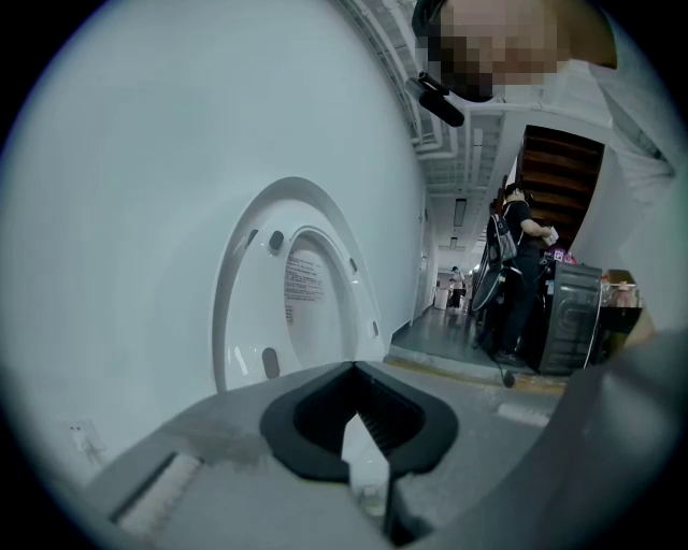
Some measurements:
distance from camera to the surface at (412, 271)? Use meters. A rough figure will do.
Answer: 1.8
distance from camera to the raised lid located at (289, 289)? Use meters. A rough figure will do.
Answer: 0.3
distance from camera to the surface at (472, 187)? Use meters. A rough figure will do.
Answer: 2.1
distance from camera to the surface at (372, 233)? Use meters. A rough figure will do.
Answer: 0.8
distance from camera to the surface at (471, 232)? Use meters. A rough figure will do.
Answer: 3.6
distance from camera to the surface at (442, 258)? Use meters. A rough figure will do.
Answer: 5.1
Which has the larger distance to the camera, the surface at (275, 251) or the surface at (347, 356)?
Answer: surface at (347, 356)
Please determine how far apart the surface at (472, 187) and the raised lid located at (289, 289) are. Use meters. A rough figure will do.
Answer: 3.2
